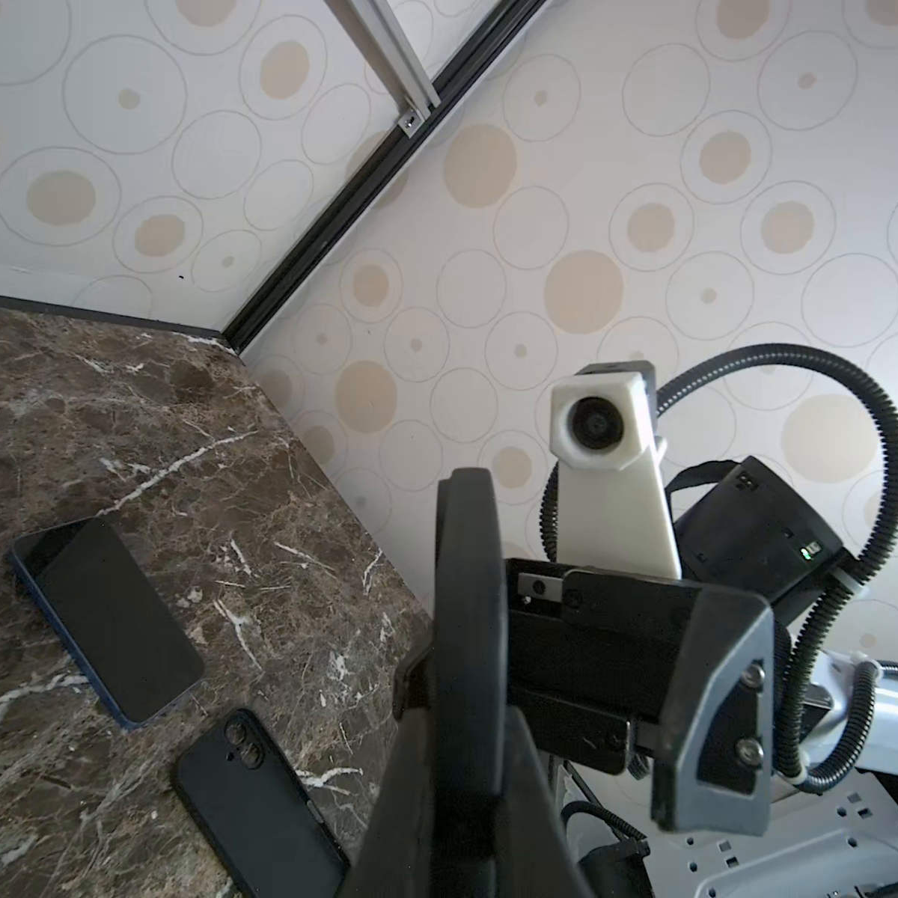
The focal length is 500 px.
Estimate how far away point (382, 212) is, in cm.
75.0
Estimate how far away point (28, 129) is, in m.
0.414
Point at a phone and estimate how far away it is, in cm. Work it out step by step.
Location: (92, 590)
Edges: (50, 529), (168, 705)
Apparent span = √((168 − 50)² + (705 − 529)²) = 212 px
Physical span ≈ 14.5 cm
Distance from the camera = focal length × physical span / apparent span = 500 × 14.5 / 212 = 34.2 cm
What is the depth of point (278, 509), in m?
0.594
